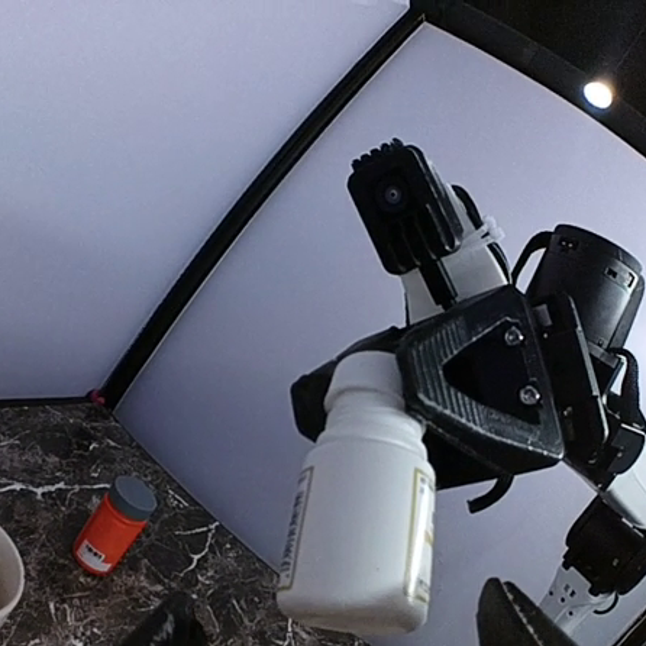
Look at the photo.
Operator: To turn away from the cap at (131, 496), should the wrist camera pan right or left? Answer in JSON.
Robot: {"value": "right"}
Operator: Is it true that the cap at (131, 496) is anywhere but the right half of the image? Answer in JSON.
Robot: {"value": "yes"}
